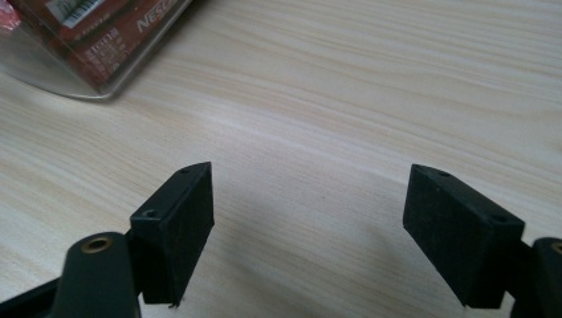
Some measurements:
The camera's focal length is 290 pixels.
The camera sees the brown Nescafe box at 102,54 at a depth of 13.2 cm.
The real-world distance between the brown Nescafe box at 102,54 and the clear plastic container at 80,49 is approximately 1.1 cm.
